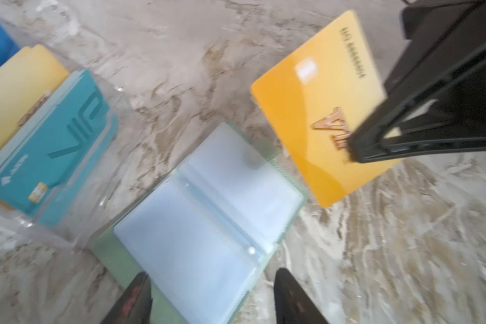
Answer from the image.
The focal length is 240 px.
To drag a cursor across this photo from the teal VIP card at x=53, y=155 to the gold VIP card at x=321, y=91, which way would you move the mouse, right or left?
Right.

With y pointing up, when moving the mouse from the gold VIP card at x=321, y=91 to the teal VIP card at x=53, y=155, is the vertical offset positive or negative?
Negative.

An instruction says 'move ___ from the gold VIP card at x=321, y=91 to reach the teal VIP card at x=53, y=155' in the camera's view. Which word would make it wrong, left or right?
Right.

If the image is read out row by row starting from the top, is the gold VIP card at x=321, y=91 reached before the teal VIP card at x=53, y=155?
Yes.

